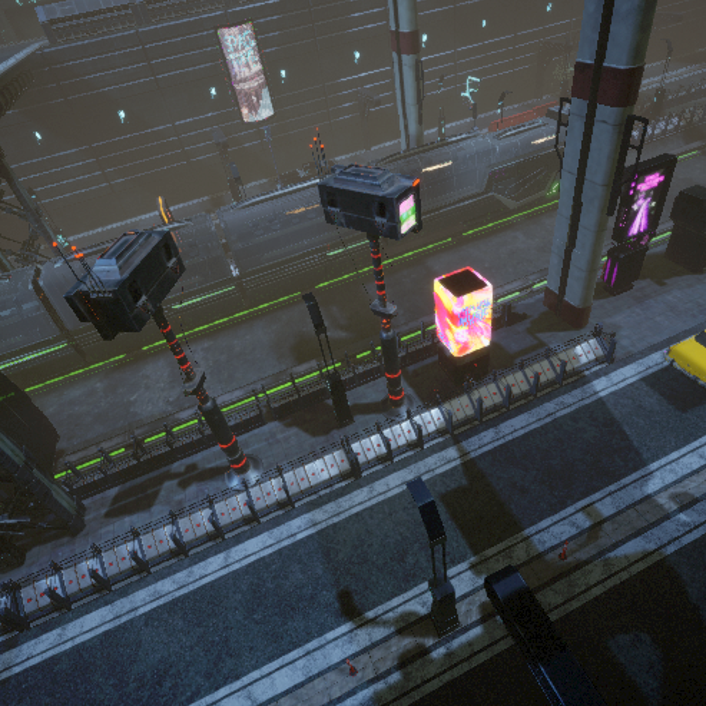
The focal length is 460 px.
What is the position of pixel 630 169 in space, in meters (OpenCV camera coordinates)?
(10.49, -6.96, 16.75)

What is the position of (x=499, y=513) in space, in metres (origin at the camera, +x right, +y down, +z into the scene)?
(4.54, 4.93, 14.66)

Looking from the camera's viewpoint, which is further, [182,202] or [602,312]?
[182,202]

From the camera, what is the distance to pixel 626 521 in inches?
545

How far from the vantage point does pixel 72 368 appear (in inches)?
917

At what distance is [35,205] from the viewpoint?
72.8 ft

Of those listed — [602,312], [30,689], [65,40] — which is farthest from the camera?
[65,40]

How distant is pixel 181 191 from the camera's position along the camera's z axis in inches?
1425

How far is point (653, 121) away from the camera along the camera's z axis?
106ft

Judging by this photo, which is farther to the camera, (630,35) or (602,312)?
(602,312)

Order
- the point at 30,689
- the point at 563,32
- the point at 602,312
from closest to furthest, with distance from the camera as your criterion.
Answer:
the point at 30,689 < the point at 602,312 < the point at 563,32

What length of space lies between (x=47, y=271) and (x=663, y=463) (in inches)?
1030

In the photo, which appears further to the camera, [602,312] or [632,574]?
[602,312]

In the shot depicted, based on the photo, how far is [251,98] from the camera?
3382 cm

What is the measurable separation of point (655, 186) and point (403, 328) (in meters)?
11.9

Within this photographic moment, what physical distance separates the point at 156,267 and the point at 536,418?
1357cm

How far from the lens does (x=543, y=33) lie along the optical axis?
38726 mm

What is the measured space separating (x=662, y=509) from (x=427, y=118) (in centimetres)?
3675

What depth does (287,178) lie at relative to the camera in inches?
1379

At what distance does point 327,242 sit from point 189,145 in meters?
18.2

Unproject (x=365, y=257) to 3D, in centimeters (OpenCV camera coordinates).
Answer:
(71, -548, 2550)

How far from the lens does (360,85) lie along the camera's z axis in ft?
118

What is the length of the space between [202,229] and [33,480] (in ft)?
72.6
